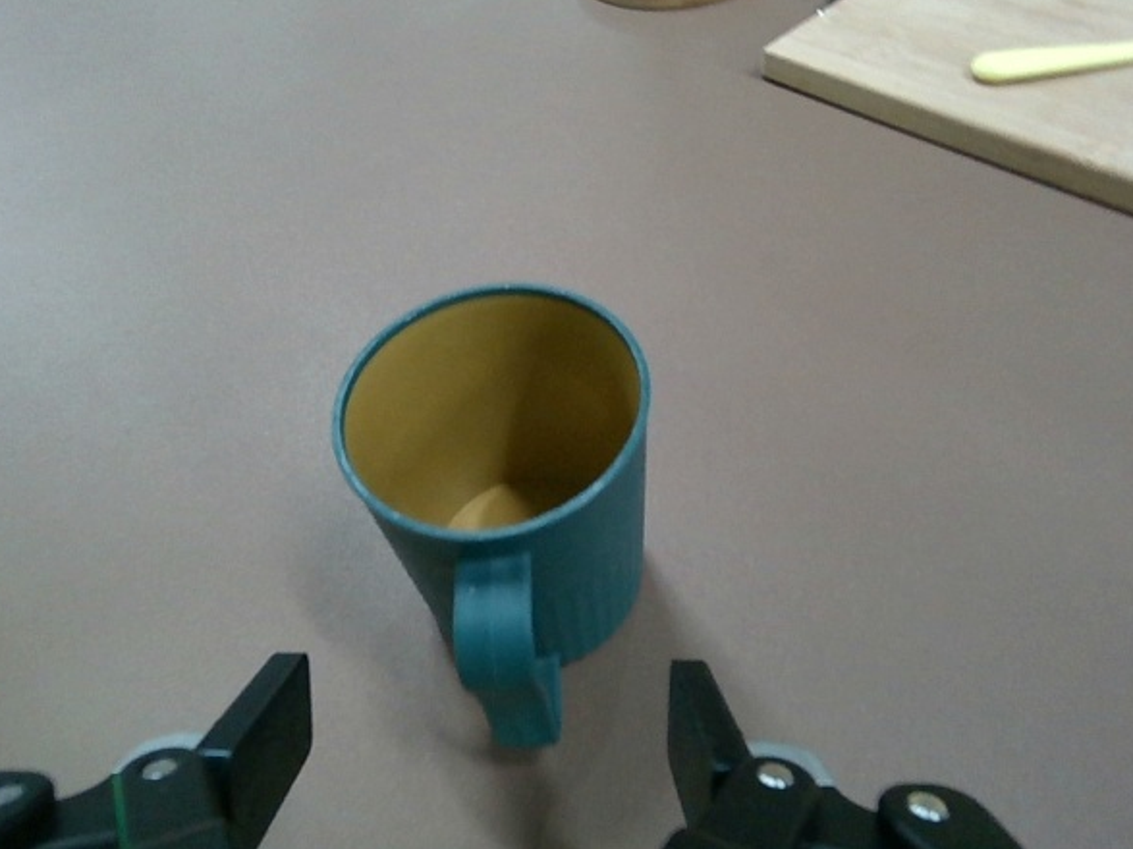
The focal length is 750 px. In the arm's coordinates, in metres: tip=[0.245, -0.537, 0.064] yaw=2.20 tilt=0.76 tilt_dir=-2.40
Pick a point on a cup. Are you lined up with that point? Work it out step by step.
Cup: at (502, 485)
Going straight down, the gripper lands at: (532, 788)
Offset right in the image ≈ -0.009 m
Offset up in the image ≈ 0.104 m
Image right, in the arm's axes = (cos(yaw), sin(yaw)) = (cos(2.20), sin(2.20)) = (-0.589, 0.808)
Image up, in the arm's axes = (-sin(yaw), cos(yaw)) = (-0.808, -0.589)
Move = offset right × image right + offset up × image up = -0.009 × (-0.589, 0.808) + 0.104 × (-0.808, -0.589) = (-0.079, -0.069) m
New position = tip + move = (0.245, -0.537) + (-0.079, -0.069) = (0.166, -0.606) m
Distance to move = √((-0.079)² + (-0.069)²) = 0.105 m
Lined up (within 0.02 m)? 0.105 ≥ 0.02, so no
